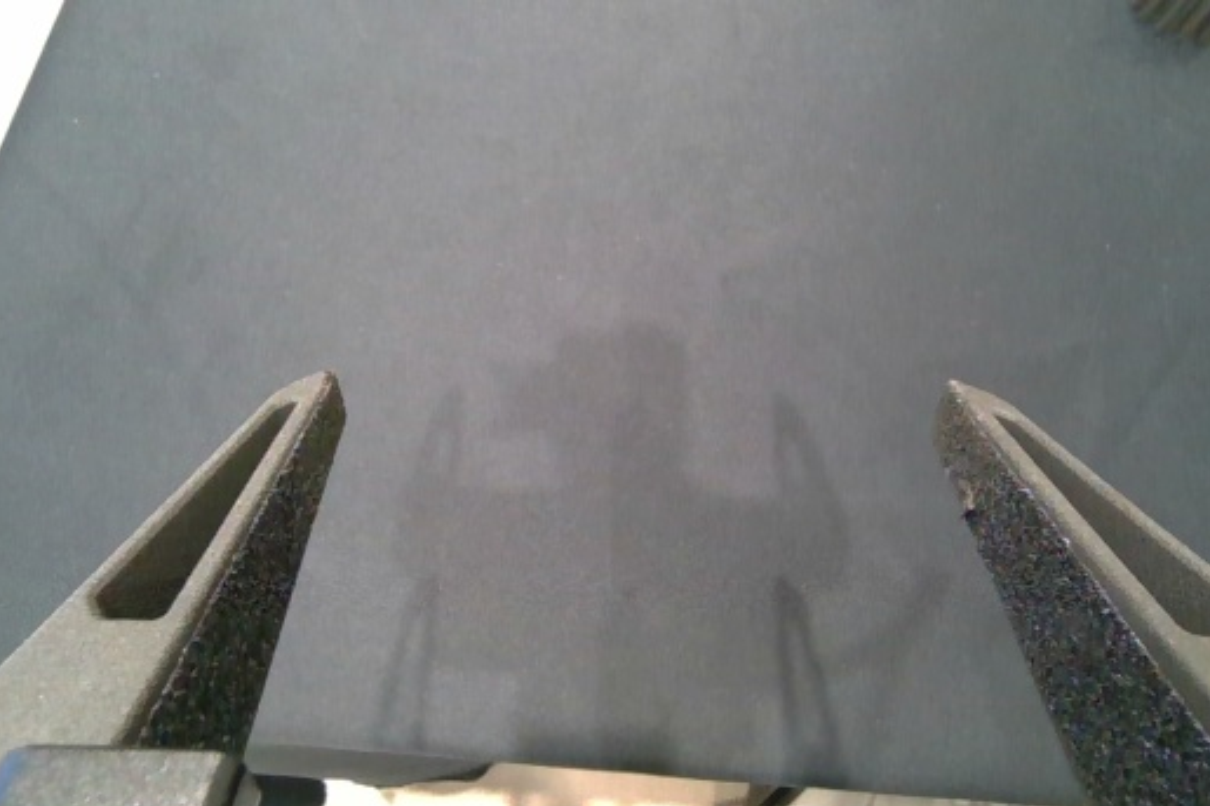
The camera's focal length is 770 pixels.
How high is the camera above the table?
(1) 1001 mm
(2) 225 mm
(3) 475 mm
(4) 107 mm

2

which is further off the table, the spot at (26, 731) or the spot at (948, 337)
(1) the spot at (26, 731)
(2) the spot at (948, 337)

1

